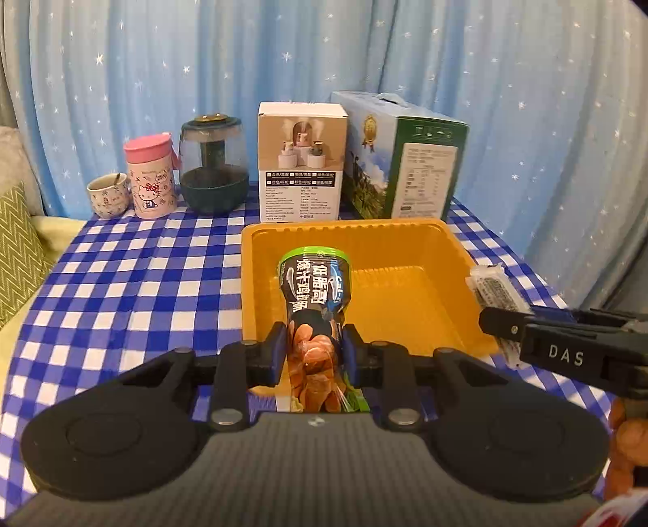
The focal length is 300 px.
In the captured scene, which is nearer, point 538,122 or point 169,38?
point 169,38

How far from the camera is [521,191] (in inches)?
29.19

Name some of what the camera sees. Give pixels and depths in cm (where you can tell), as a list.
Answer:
- green carton [409, 158]: 38.4 cm
- yellow tray [405, 231]: 39.1 cm
- blue-and-white checked cloth [134, 284]: 35.6 cm
- dark glass humidifier [213, 166]
- green-topped dark snack packet [314, 292]: 16.2 cm
- white box [302, 162]: 45.0 cm

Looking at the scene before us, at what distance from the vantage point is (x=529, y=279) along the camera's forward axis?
1.366 feet

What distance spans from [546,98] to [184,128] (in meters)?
0.894

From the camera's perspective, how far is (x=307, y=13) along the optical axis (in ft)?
1.803

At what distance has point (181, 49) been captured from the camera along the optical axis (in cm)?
56.6

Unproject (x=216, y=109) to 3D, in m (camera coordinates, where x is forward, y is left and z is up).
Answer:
(0.674, 0.250, 0.372)

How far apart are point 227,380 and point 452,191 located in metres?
0.455

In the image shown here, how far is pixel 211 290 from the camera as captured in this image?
36.5cm

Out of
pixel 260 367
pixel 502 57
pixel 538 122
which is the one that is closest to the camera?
pixel 260 367

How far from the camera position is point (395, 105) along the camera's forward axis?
41.6 centimetres

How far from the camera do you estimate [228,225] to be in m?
0.490

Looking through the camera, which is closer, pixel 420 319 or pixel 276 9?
pixel 420 319

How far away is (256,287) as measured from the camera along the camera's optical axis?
0.300 metres

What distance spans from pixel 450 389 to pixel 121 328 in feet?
1.163

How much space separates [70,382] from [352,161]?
530mm

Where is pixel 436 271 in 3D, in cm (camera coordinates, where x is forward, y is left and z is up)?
(38.9, -16.6, -2.1)
